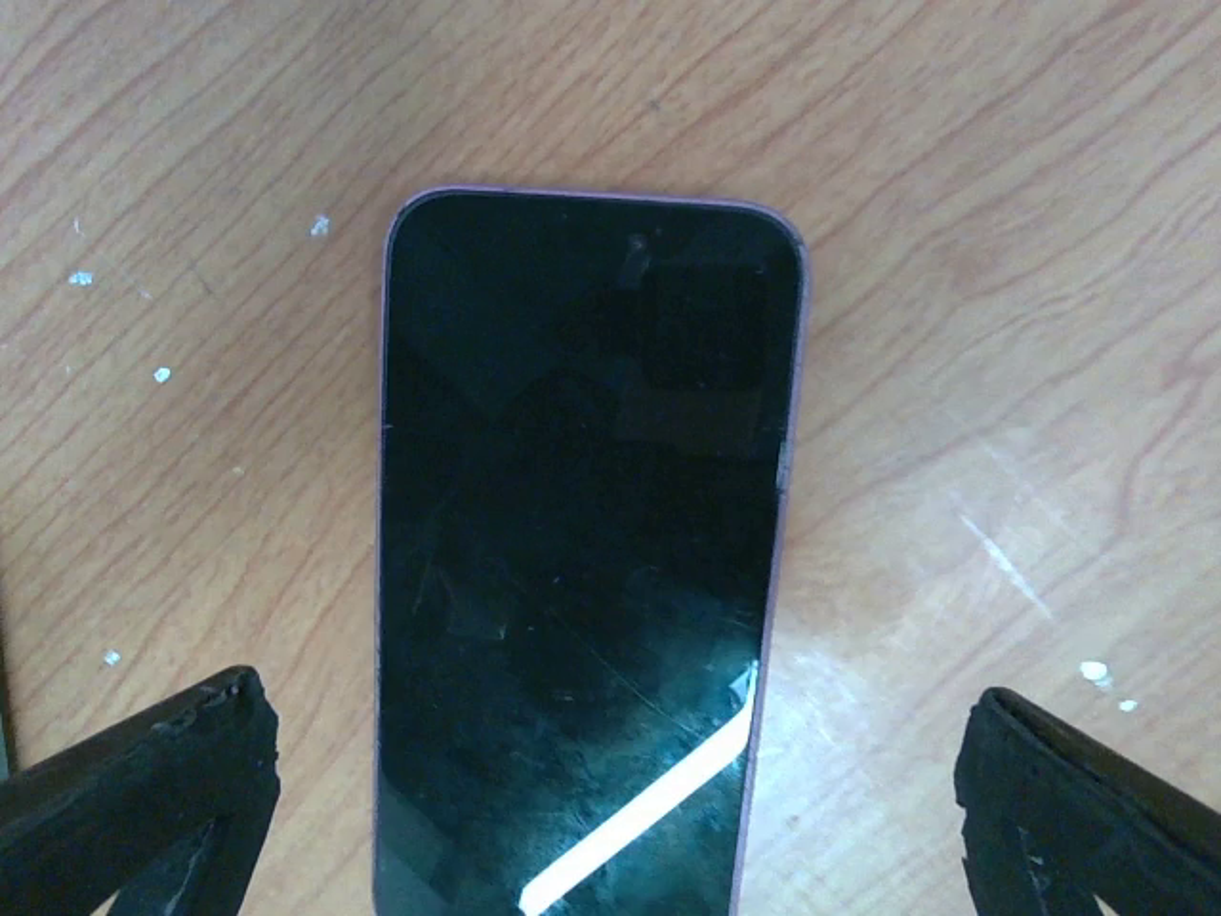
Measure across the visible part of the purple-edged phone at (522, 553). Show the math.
True span ≈ 7.1 cm
Endpoints: (378, 550), (779, 559)
Span in pixels = √((779 − 378)² + (559 − 550)²) = 401 px
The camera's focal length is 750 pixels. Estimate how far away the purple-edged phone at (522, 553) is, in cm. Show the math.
Depth = focal length × true span ÷ span in pixels = 750 × 7.1 ÷ 401 = 13.3 cm
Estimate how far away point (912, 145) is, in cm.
12.5
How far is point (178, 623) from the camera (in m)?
0.148
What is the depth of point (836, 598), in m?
0.137
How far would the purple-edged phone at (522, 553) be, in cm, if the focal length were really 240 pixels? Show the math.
Depth = focal length × true span ÷ span in pixels = 240 × 7.1 ÷ 401 = 4.2 cm
